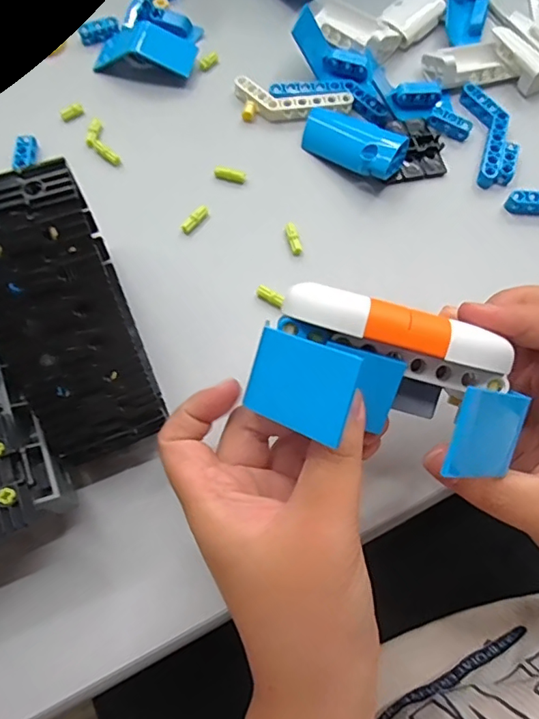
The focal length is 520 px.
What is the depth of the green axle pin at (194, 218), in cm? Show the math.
Opposite edges: (182, 232), (207, 208)
Real span ~ 2.2 cm
Span in pixels = sqrt((207 - 182)**2 + (232 - 208)**2) = 35 px
Distance = focal length * real span / span in pixels = 520 * 2.2 / 35 = 32.7 cm
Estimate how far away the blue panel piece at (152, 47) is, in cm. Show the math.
Opposite edges: (103, 45), (197, 54)
Real span ~ 6.7 cm
Span in pixels = sqrt((197 - 103)**2 + (54 - 45)**2) = 94 px
Distance = focal length * real span / span in pixels = 520 * 6.7 / 94 = 37.1 cm
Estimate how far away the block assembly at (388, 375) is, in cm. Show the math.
Opposite edges: (258, 347), (526, 418)
Real span ~ 10.0 cm
Span in pixels = sqrt((526 - 258)**2 + (418 - 347)**2) = 277 px
Distance = focal length * real span / span in pixels = 520 * 10.0 / 277 = 18.8 cm
